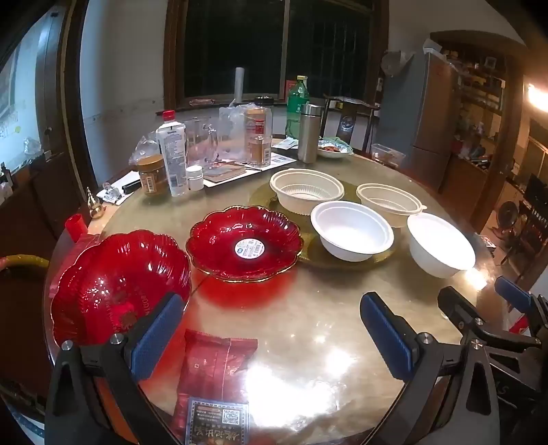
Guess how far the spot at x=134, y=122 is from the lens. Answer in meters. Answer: 1.2 metres
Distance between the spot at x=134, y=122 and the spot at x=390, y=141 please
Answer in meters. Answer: 2.1 metres
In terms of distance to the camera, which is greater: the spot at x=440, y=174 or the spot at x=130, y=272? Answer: The spot at x=440, y=174
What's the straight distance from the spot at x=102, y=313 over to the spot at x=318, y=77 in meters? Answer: 2.1 metres
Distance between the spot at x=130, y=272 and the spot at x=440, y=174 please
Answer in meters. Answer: 2.2 metres
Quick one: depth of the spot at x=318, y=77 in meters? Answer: 1.5 metres
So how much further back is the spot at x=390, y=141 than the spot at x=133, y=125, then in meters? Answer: 0.2 metres
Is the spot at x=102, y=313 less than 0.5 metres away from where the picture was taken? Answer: Yes
